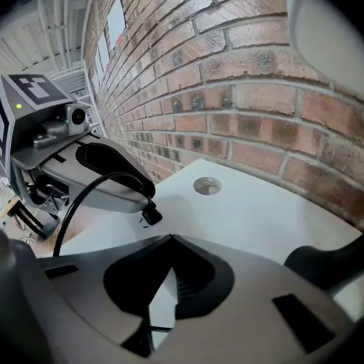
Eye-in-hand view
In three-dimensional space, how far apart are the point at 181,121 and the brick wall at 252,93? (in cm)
20.3 centimetres
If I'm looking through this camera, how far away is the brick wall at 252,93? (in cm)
13.9 centimetres
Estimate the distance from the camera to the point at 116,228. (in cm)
15.4 centimetres
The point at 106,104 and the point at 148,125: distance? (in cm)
77.3 centimetres
